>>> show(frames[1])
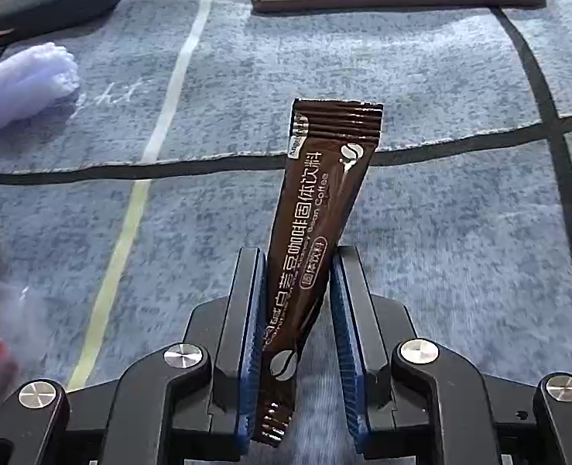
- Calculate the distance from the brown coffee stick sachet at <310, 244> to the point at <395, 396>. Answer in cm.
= 5.0
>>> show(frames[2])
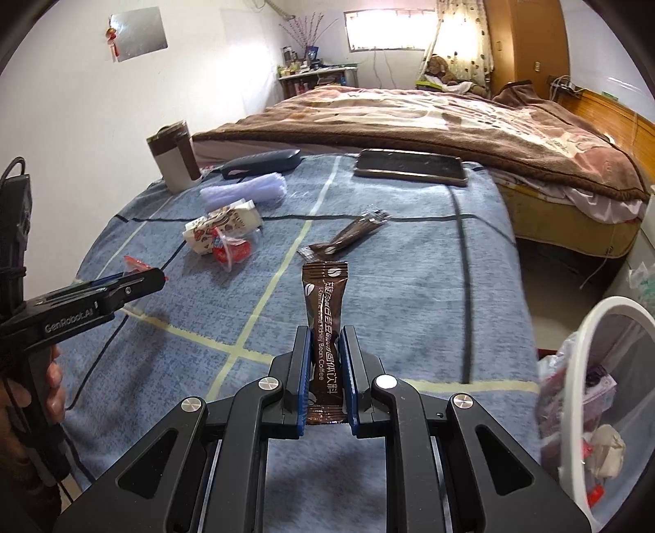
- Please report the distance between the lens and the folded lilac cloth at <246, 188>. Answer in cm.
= 29.1
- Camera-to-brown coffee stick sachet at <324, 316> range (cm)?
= 12.1
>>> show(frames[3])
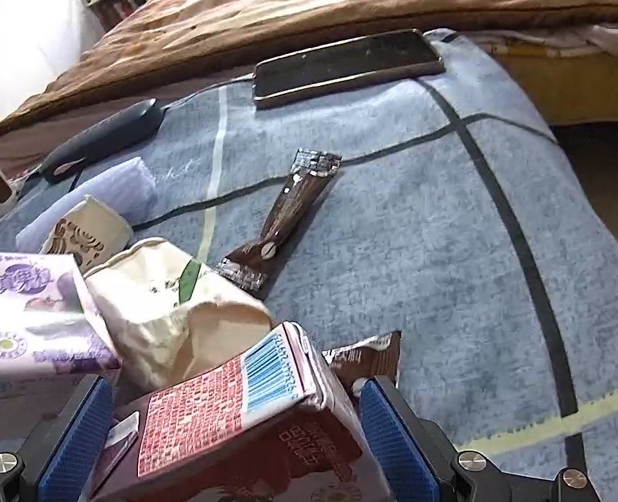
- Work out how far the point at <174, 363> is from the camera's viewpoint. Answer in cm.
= 11.5
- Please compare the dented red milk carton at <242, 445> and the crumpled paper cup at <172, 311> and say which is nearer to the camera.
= dented red milk carton
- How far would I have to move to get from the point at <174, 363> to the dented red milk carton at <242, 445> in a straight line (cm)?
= 4.6
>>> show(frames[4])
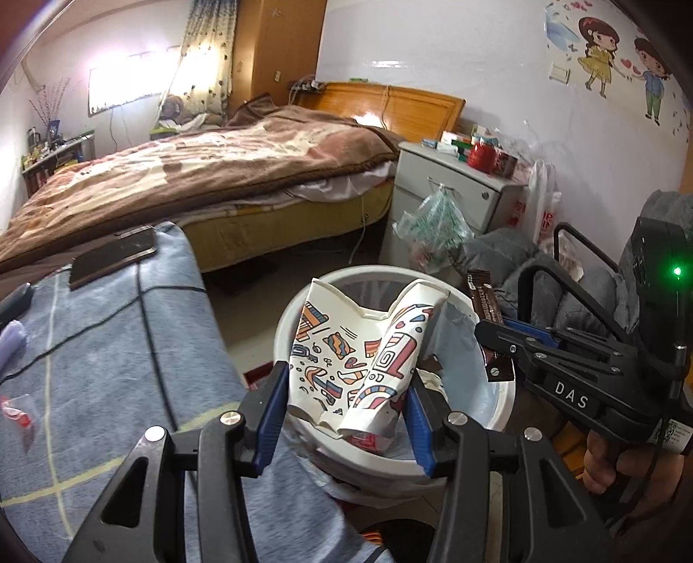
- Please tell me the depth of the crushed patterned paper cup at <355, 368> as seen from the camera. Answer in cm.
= 11.7
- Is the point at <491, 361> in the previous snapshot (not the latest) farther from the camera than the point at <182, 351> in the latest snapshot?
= No
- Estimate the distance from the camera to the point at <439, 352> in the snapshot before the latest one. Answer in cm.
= 13.9
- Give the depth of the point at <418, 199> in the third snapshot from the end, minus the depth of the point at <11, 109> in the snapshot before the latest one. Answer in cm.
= -103.1
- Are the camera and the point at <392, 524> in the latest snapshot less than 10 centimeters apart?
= No
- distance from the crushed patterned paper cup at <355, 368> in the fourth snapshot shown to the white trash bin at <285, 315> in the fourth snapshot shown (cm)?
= 14.7
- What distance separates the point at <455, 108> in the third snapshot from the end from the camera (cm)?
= 93.2
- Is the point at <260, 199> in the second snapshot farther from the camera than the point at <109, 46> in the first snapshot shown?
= Yes
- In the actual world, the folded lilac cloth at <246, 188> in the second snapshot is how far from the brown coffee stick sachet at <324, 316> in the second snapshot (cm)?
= 23.1
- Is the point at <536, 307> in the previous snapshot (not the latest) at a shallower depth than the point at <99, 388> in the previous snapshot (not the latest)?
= No
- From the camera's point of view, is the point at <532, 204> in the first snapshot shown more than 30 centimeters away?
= No
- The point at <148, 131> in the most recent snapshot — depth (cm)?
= 158.2
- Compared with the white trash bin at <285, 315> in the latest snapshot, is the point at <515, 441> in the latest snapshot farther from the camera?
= No
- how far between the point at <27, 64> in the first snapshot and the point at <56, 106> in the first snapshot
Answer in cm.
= 3.0
